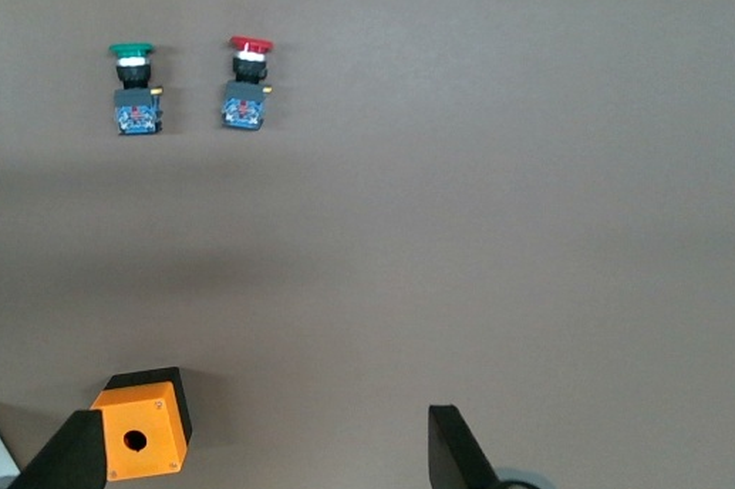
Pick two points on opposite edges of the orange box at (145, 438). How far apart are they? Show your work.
Real size: about 9.7 cm
Endpoints: (131, 374), (154, 474)
Apparent size = sqrt((154 - 131)^2 + (474 - 374)^2) = 103 px
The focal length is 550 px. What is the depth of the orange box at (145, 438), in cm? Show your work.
Depth = focal length * real size / apparent size = 550 * 9.7 / 103 = 51.8 cm
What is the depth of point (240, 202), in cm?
52.8
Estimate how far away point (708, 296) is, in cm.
54.9
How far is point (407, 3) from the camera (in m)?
0.489
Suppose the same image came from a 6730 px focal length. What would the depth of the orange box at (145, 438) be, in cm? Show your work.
Depth = focal length * real size / apparent size = 6730 * 9.7 / 103 = 633.8 cm
